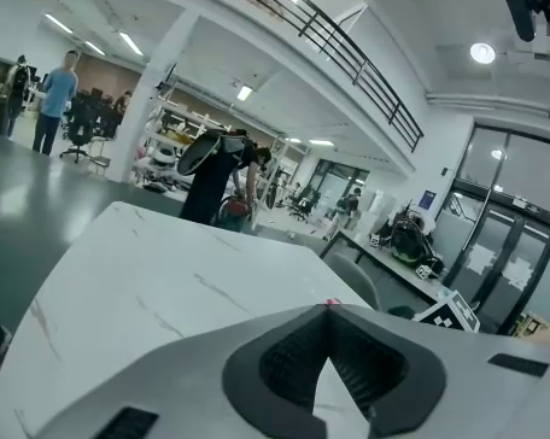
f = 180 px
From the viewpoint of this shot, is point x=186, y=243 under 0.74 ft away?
No.
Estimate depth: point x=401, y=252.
I'd say 4.2 ft.
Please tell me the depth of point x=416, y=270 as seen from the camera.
Depth: 3.6 ft.
